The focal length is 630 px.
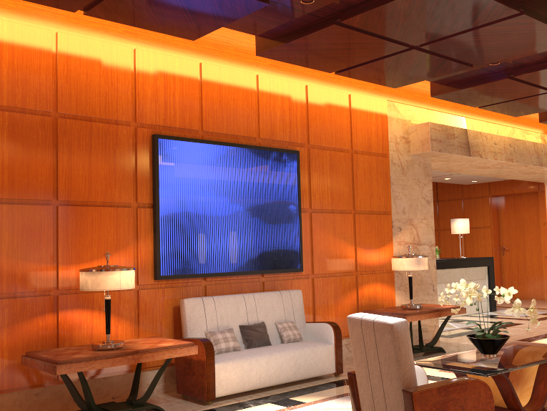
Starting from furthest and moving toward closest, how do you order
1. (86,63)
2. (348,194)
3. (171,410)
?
(348,194)
(86,63)
(171,410)

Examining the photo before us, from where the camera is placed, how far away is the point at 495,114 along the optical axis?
10.9 meters

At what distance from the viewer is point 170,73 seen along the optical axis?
6586 mm

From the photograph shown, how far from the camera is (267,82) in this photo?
294 inches

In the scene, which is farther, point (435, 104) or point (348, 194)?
point (435, 104)

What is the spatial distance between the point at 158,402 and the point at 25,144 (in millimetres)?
2645

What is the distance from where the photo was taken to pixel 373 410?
3.92 metres

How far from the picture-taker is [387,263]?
8.68 m

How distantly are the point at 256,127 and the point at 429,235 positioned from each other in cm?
357

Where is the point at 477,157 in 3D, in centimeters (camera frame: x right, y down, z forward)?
(317, -74, 983)

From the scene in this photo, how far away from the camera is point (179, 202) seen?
6.48 m

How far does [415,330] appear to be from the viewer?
905 cm

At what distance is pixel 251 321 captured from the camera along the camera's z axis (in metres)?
6.65

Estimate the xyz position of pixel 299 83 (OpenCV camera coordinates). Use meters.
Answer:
(0.33, -1.51, 7.83)

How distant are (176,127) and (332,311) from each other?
3.05m

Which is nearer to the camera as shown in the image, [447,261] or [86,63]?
[86,63]

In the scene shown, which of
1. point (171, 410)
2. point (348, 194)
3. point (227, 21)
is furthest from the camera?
point (348, 194)

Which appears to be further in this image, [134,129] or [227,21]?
[134,129]

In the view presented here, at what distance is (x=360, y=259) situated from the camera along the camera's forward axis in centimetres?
832

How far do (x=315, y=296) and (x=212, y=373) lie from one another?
89.9 inches

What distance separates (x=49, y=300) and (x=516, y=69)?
555cm

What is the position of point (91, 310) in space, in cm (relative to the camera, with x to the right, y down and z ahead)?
(-167, 96, 582)

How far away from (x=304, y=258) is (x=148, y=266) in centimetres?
213
